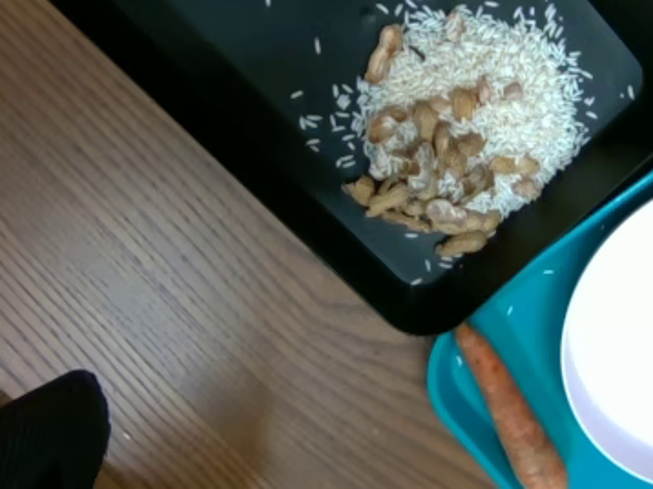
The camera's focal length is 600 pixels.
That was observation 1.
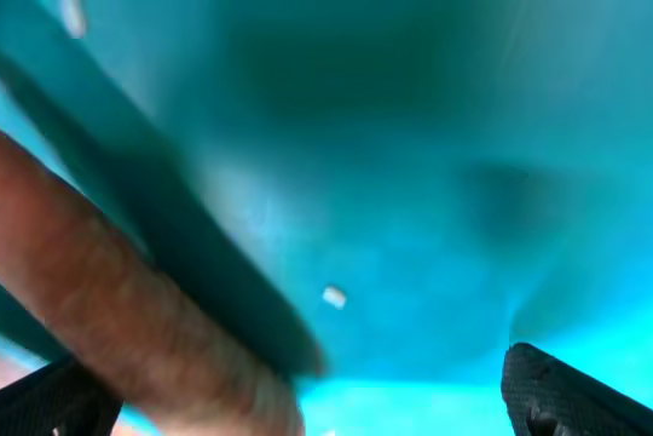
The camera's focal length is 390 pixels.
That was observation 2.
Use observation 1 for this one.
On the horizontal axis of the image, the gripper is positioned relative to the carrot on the left.
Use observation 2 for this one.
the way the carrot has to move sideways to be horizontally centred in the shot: right.
